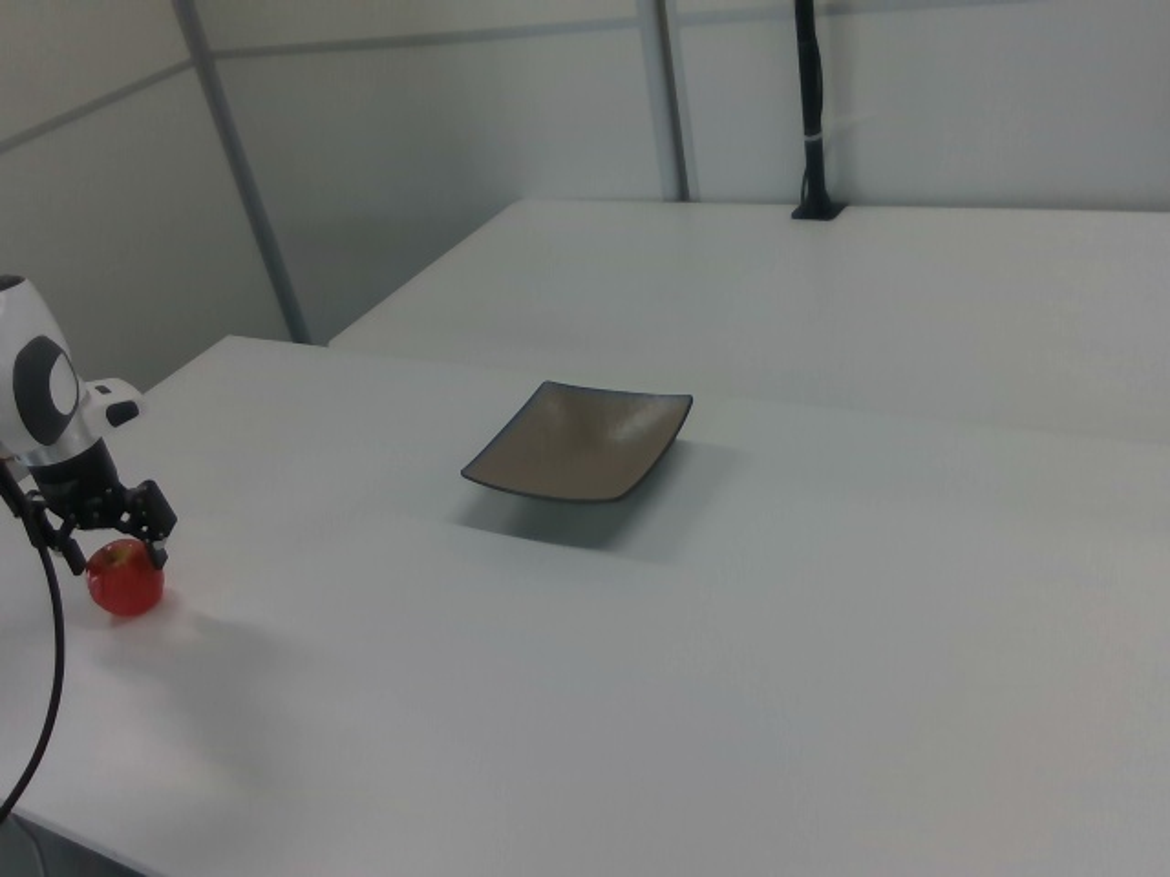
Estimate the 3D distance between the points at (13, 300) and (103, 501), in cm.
24.1
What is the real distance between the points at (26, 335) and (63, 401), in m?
0.068
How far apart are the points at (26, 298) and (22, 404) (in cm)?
12.1
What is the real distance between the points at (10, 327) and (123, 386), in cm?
16.3
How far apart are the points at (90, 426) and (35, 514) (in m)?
0.143
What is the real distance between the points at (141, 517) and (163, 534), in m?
0.035
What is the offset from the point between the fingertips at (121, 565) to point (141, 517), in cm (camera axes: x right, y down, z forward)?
3.5, -5.4, -3.2
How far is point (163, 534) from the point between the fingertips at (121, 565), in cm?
8.6
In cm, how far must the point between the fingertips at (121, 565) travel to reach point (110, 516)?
8.6
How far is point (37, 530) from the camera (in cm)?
117.2
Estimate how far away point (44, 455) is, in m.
1.076
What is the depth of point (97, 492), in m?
1.126
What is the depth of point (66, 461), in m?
1.111
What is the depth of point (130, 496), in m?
1.152
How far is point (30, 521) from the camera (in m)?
1.165
